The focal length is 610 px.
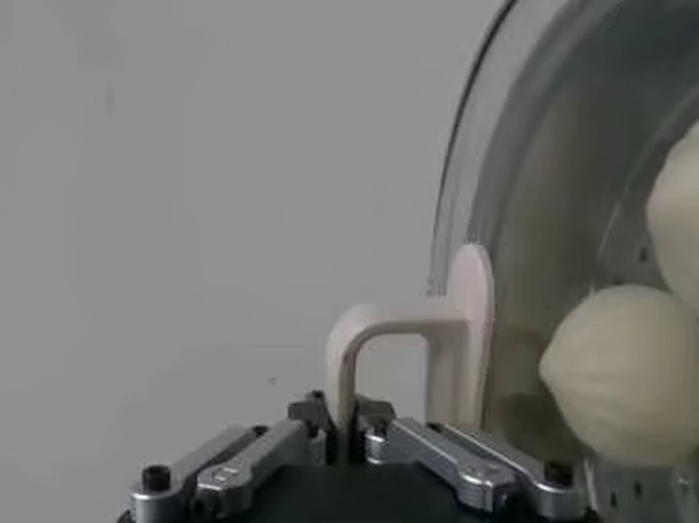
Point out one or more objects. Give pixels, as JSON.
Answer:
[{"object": "glass", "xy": [504, 124]}, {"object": "handle", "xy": [408, 317]}]

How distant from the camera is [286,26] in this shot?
46.2cm

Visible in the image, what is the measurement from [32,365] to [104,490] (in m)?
0.124

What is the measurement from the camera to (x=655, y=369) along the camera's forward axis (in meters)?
0.248

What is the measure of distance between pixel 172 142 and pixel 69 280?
0.142 meters

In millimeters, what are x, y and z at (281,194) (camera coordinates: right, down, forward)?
(-55, -53, 481)

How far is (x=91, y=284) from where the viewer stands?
0.481m

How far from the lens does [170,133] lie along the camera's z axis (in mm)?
468

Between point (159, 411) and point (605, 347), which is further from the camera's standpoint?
point (159, 411)

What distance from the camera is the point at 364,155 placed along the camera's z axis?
1.585 ft

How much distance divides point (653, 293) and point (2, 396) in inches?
19.19

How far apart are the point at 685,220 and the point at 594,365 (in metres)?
0.080

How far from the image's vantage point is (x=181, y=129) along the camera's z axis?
0.468 m

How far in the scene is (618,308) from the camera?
10.38 inches

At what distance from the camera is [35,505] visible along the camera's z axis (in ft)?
1.647

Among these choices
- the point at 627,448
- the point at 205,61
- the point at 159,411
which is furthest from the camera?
the point at 159,411

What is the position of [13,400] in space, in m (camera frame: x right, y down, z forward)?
(-0.284, 0.118, 0.490)

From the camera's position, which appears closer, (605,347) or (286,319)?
(605,347)
